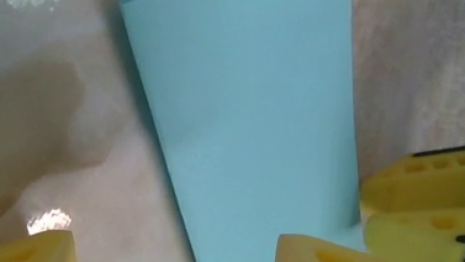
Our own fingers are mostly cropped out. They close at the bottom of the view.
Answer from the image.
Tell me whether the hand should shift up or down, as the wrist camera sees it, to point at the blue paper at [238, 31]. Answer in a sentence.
Go up.
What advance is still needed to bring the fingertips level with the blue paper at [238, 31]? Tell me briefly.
0.060 metres or so.
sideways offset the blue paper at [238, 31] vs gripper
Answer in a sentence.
My estimate is 0.017 metres right.
